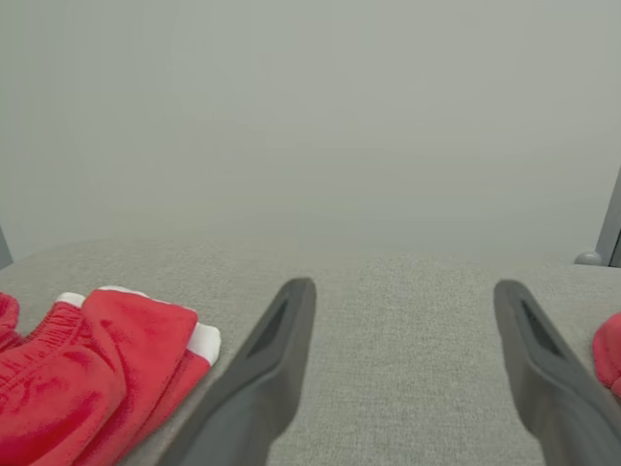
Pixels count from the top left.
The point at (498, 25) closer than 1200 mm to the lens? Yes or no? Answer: yes
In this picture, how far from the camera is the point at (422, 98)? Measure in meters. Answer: 0.617 m
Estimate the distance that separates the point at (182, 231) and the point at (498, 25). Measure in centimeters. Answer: 54.6 cm
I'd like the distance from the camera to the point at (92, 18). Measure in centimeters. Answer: 68.2 cm
